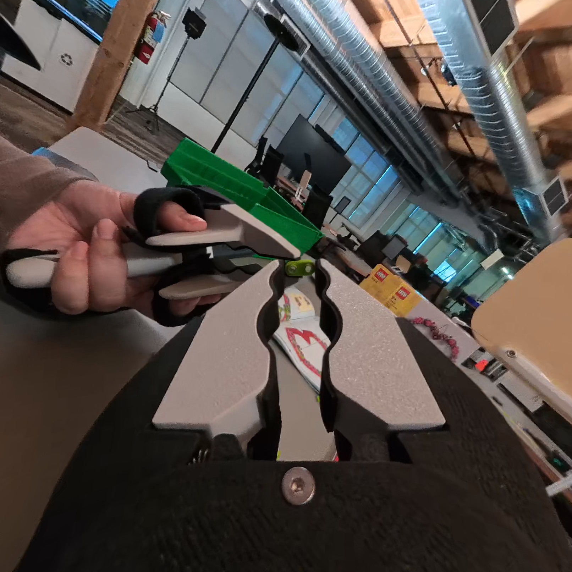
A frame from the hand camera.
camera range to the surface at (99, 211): 19.0 cm
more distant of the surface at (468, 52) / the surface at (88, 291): the surface at (468, 52)
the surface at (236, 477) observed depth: 5.2 cm
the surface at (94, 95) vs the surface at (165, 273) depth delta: 210.5 cm
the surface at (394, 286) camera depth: 54.5 cm
